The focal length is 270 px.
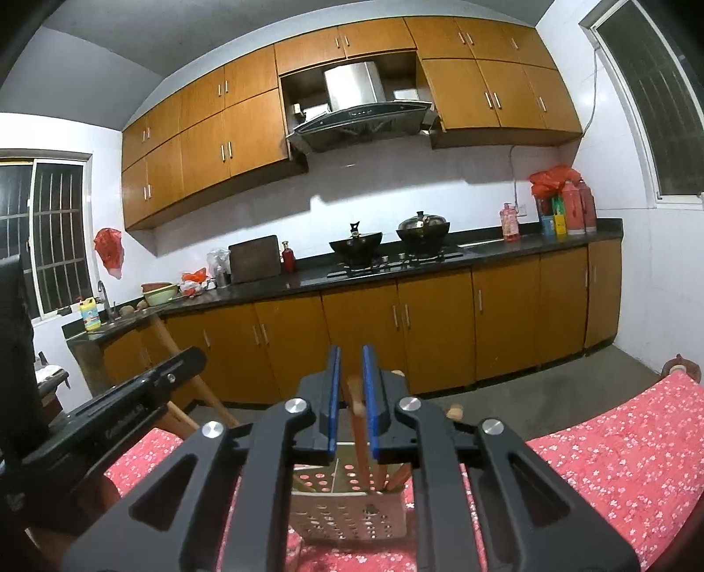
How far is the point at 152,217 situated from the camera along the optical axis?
1708mm

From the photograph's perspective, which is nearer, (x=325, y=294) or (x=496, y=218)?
(x=325, y=294)

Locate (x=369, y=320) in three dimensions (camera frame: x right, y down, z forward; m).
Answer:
(0.092, 0.166, 1.346)

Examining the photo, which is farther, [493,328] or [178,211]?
[178,211]

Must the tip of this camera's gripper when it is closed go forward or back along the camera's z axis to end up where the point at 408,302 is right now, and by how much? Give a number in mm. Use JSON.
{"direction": "forward", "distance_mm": 1177}

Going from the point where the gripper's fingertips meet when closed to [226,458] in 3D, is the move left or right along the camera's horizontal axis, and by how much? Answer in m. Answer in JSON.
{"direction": "left", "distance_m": 0.036}

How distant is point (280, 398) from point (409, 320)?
0.908 metres

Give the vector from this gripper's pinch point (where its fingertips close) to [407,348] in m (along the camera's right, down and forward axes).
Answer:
(0.290, 0.281, 1.230)

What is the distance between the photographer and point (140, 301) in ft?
5.954

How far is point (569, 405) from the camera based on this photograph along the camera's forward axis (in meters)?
0.949

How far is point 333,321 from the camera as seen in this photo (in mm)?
1370

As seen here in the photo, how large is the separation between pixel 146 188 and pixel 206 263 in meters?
0.844

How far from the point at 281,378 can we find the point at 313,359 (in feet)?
0.824

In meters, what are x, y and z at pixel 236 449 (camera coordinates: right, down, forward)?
(-0.034, 0.048, 0.064)

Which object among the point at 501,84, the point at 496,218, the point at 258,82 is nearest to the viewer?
the point at 501,84

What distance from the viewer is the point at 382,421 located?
0.246 feet

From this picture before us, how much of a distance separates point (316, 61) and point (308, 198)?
99.2cm

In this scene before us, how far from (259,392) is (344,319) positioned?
74.9 cm

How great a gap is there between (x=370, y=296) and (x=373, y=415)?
1249mm

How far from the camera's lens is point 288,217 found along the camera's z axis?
1.884 meters

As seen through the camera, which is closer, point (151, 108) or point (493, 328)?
point (493, 328)

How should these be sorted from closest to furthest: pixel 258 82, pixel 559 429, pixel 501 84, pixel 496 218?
pixel 559 429 < pixel 501 84 < pixel 258 82 < pixel 496 218

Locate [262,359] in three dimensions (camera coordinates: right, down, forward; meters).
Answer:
(-0.510, 0.419, 1.471)

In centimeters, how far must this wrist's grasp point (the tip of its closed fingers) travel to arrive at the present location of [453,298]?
125.5

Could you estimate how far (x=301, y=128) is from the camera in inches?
52.29

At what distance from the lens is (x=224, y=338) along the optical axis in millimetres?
1478

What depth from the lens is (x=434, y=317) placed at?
4.291ft
